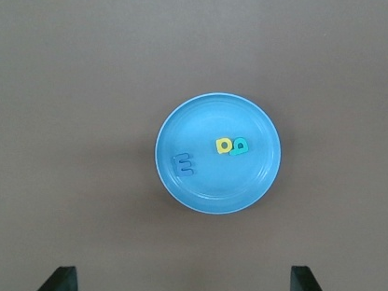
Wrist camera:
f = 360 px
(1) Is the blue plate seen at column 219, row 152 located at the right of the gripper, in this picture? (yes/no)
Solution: Yes
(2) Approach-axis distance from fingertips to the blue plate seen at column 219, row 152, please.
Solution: About 42.4 centimeters
